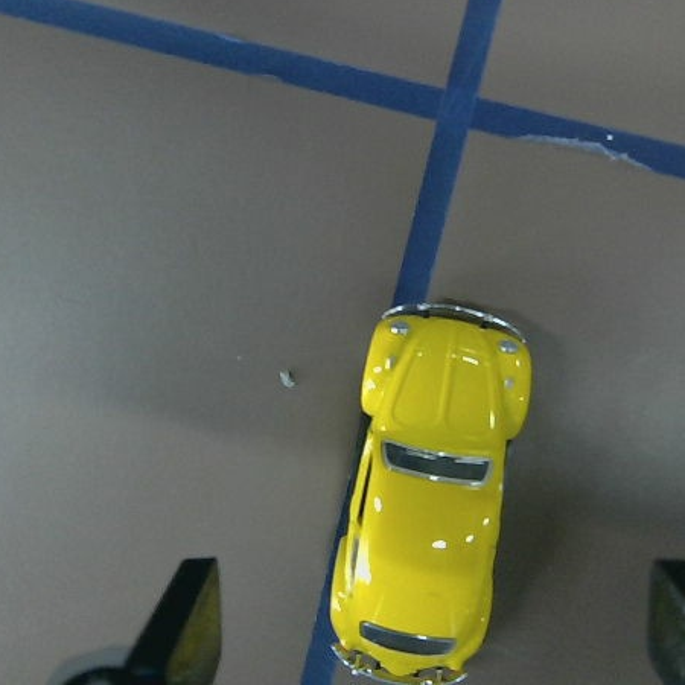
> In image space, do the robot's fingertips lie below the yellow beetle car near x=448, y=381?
Yes.
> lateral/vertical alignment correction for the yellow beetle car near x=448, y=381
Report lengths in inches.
Move the gripper 0.3 in to the right and 1.5 in up.
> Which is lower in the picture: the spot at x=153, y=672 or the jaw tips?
In the picture, the spot at x=153, y=672 appears lower than the jaw tips.
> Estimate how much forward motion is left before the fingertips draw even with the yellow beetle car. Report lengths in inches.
Approx. 1.4 in.
